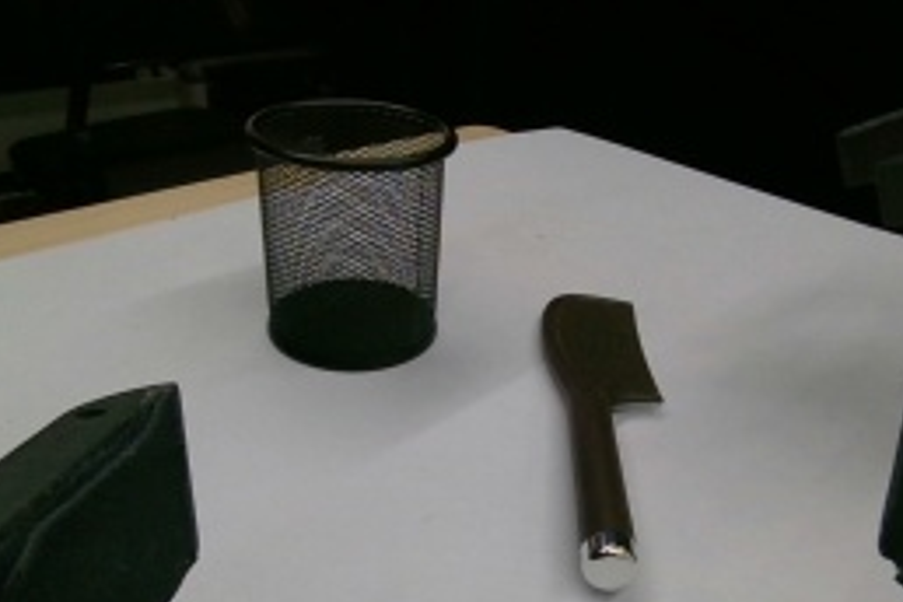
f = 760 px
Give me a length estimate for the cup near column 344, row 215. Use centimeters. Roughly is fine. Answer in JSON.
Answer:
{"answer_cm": 13}
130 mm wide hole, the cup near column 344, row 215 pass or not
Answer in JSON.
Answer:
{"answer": true}
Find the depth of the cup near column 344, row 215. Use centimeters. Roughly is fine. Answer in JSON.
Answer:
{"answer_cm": 31}
